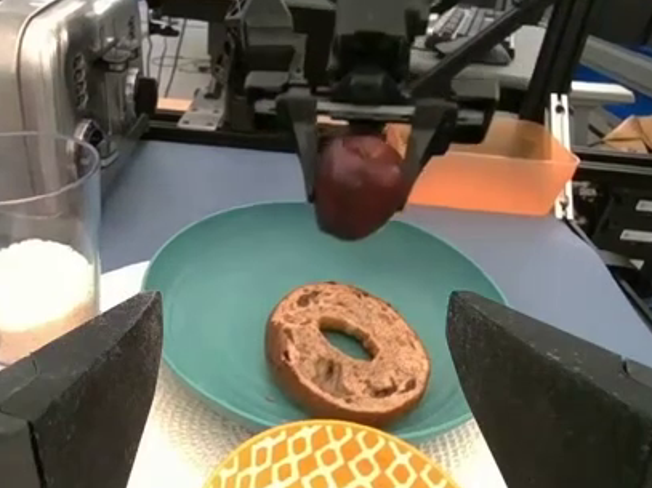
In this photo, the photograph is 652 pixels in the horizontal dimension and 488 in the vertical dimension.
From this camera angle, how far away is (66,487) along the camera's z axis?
2.48 inches

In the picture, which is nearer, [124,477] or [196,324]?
[124,477]

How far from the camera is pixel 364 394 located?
31.3 cm

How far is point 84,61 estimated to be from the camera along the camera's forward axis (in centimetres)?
41.1

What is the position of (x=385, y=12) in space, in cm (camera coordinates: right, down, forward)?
(3.9, -15.6, 35.1)

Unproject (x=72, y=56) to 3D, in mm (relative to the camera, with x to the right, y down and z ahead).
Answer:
(-203, -151, 389)

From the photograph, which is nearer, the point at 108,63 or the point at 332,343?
the point at 332,343

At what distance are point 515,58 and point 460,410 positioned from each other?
783 mm

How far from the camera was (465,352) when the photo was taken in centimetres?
10.3

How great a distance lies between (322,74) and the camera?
90.9 centimetres

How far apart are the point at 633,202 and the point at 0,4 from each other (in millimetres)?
758

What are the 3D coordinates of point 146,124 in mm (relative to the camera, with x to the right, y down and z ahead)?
(-219, -146, 607)

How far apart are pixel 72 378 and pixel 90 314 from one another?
0.234 meters

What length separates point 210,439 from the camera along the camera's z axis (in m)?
0.292

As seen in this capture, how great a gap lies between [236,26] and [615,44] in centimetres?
266.2

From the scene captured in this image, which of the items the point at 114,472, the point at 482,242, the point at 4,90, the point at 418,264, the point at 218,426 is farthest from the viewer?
the point at 482,242

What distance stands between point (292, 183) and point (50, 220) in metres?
0.386

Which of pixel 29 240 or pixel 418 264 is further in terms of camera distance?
pixel 418 264

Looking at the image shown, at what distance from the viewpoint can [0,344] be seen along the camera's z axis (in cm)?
24.9

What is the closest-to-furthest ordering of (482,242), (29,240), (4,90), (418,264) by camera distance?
(29,240), (4,90), (418,264), (482,242)

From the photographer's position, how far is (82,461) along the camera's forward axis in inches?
2.65

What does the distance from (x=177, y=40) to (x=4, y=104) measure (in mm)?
752

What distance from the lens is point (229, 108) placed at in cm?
65.9
